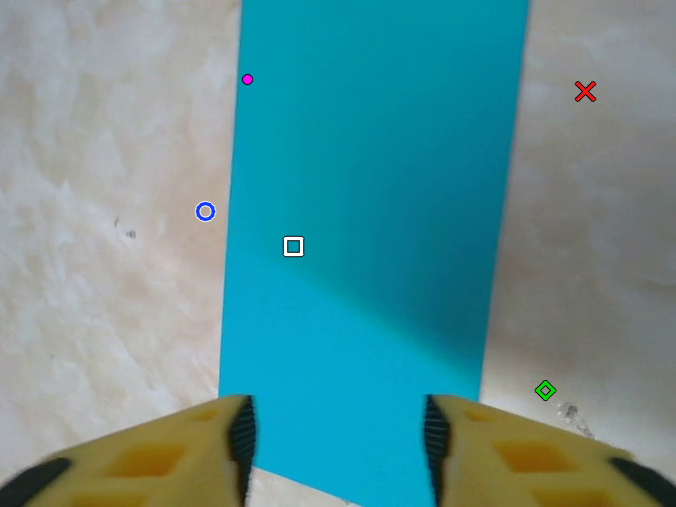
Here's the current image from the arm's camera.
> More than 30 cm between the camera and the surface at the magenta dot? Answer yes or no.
no
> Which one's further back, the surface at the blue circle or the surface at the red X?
The surface at the blue circle is deeper.
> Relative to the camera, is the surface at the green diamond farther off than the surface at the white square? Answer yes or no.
no
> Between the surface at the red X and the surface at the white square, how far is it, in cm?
It's about 10.3 cm.
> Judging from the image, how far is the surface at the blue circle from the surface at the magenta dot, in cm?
5.3 cm or so.
